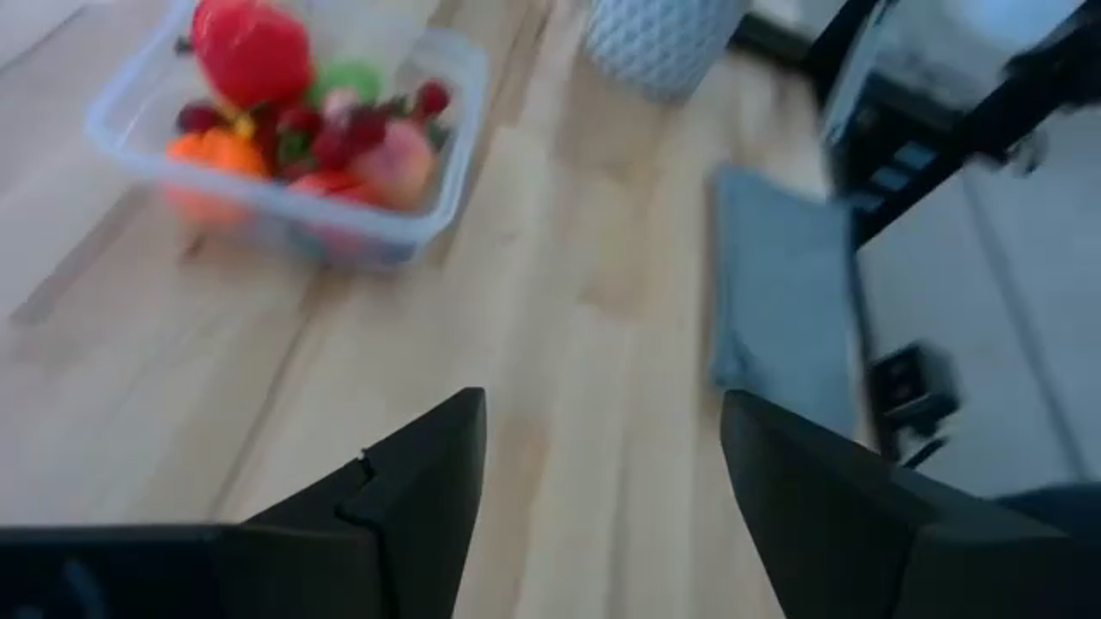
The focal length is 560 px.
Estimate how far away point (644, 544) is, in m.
0.292
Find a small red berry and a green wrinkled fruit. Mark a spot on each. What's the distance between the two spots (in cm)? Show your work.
Small red berry: pixel (434, 97), depth ≈ 36.2 cm
Green wrinkled fruit: pixel (346, 74), depth ≈ 32.5 cm
Offset across the image ≈ 4.4 cm
Depth offset = 36.2 - 32.5 = 3.7 cm
Total distance = √(offset across the image² + depth offset²) = √(4.4² + 3.7²) = 5.7 cm
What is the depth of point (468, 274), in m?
0.342
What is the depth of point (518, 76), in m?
0.454
